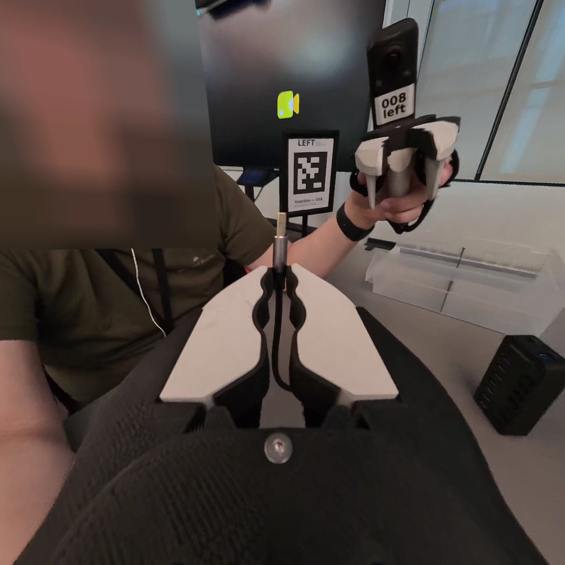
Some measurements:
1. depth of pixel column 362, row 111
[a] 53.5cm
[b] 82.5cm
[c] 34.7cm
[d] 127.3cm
d
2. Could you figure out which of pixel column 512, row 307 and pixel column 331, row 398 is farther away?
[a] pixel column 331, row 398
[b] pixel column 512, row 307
b
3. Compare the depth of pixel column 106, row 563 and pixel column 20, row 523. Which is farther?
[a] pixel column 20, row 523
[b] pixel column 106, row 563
a
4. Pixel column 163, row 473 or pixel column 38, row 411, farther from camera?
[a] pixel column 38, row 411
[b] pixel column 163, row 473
a
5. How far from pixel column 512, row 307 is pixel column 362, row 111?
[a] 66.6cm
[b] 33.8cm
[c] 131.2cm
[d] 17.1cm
c
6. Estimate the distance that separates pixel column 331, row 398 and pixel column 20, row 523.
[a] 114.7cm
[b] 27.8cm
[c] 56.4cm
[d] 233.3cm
b
